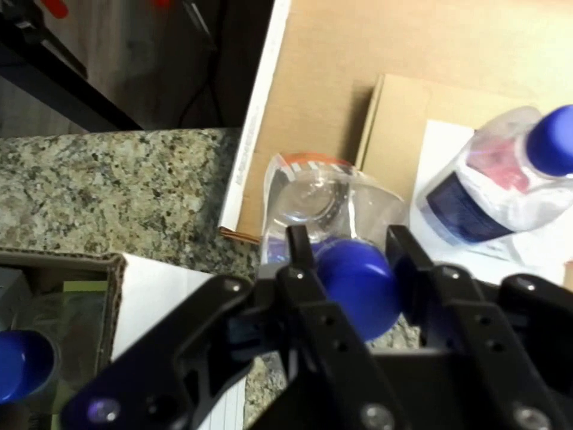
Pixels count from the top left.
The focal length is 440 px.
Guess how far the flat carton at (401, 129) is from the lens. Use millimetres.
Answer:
approx. 397 mm
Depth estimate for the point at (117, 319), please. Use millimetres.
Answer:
approx. 152 mm
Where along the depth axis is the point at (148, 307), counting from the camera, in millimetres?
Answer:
approx. 176 mm
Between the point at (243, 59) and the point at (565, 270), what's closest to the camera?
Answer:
the point at (565, 270)
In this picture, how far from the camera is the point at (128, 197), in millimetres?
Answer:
approx. 430 mm
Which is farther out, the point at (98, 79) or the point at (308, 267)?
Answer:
the point at (98, 79)
